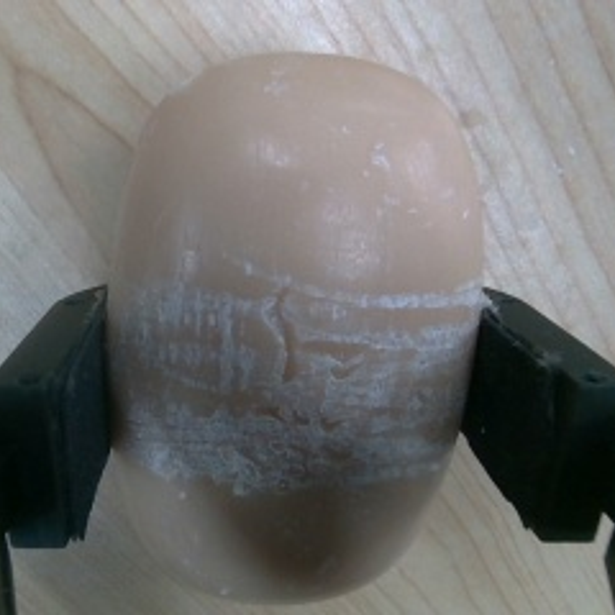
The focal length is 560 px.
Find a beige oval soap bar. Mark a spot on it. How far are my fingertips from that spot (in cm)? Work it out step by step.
Where the fingertips would meet: pixel (296, 339), depth ≈ 11.2 cm
Beige oval soap bar: pixel (293, 313), depth ≈ 6.9 cm
Forward = object depth - fingertip depth = 6.9 - 11.2 = -4.3 cm
Right of the fingertips ≈ -0.4 cm
Down from the fingertips ≈ -0.6 cm
Total distance = √(forward² + right² + down²) = √((-4.3)² + (-0.4)² + (-0.6)²) = 4.4 cm
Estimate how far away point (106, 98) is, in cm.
9.7
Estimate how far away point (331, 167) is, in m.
0.068
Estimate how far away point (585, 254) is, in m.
0.108
